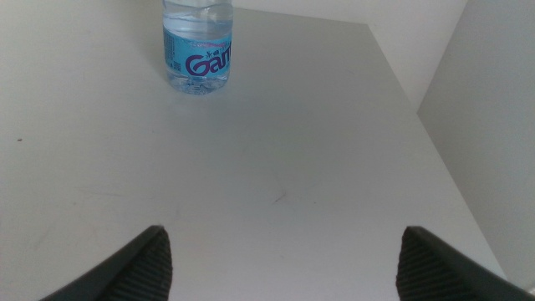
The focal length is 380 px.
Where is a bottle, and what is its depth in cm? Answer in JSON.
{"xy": [197, 19], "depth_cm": 34.1}
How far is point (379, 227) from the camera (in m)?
0.282
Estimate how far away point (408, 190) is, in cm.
32.0
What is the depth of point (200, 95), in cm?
39.5
